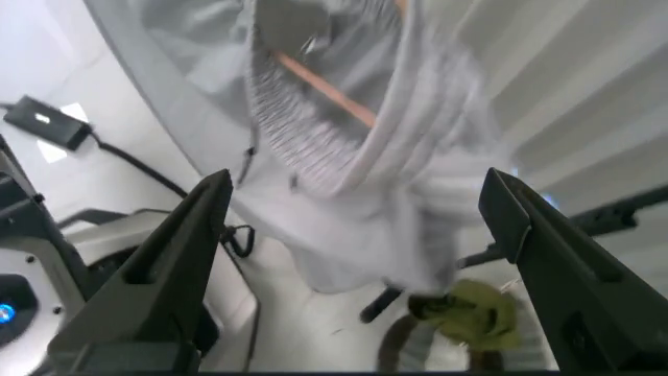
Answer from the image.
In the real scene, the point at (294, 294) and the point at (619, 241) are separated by 108.5 centimetres, point to point.
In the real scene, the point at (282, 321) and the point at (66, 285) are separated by 72.8 centimetres, point to point.
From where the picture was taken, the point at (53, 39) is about 116.7 centimetres away.
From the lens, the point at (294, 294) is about 102.8 centimetres away.
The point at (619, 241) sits 110.4 centimetres from the camera.
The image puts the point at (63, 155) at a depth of 103.4 centimetres.
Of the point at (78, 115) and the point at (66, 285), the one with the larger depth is the point at (78, 115).
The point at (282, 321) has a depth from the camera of 99.5 centimetres.
